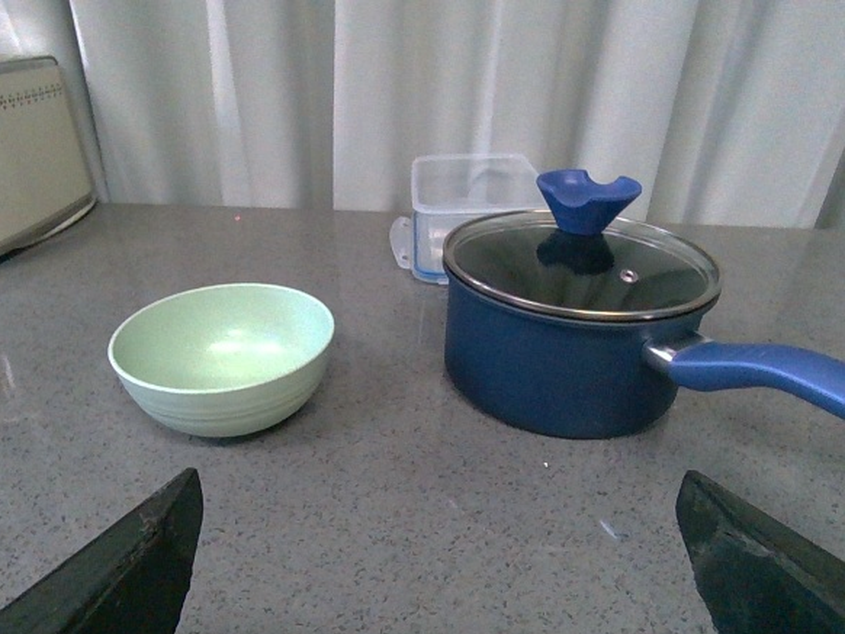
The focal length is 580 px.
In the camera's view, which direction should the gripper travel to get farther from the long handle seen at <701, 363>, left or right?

left

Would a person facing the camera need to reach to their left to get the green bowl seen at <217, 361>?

no

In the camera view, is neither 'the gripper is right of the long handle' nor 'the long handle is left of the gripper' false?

no

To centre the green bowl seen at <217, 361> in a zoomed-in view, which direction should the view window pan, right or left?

left

